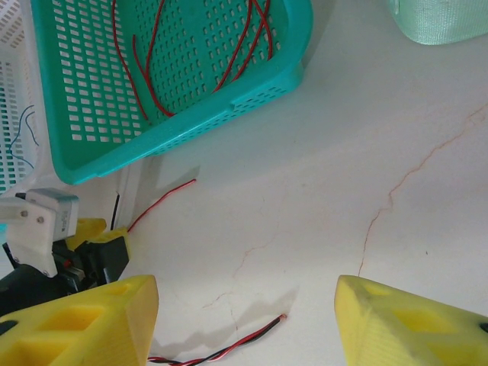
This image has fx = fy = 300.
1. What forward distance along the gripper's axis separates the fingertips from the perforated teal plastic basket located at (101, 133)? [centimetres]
24.1 centimetres.
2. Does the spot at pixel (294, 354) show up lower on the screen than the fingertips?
Yes.
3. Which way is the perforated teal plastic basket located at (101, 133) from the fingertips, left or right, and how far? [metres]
Left 0.156 metres.
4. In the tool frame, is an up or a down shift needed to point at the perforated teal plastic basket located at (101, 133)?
Down.
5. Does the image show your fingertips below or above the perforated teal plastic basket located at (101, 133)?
Below.
